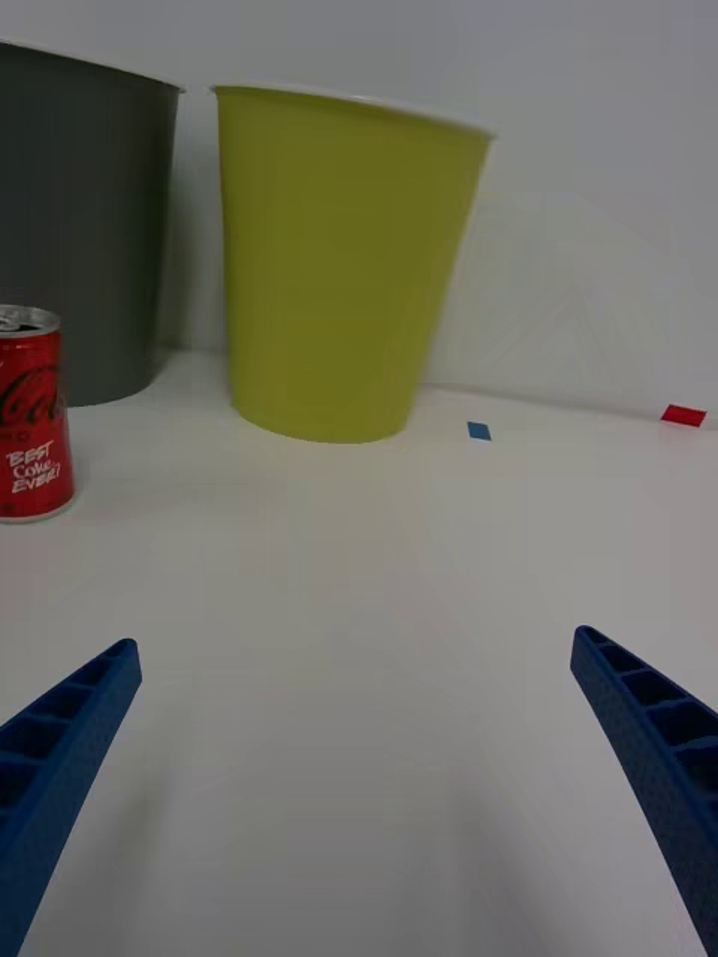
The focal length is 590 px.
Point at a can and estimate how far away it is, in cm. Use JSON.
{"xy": [30, 416], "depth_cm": 28.5}
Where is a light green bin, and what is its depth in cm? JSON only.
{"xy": [346, 269], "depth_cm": 39.3}
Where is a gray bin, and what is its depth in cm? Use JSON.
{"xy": [75, 225], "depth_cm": 38.5}
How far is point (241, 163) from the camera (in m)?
0.379
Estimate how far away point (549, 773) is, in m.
0.224
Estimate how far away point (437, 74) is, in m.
0.481
